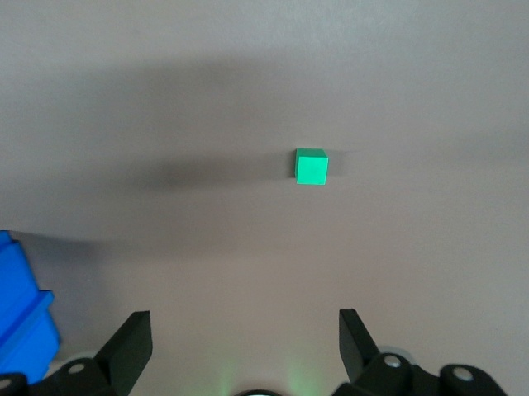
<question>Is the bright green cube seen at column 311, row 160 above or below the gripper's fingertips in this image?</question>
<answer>above</answer>
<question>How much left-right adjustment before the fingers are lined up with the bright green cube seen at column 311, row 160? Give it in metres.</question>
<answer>0.07 metres right</answer>
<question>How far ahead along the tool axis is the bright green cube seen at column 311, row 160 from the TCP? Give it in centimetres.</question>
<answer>23 centimetres</answer>
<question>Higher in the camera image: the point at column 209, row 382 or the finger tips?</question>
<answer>the finger tips</answer>
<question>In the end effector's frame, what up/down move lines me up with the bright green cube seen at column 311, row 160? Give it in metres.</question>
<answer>0.08 metres up</answer>
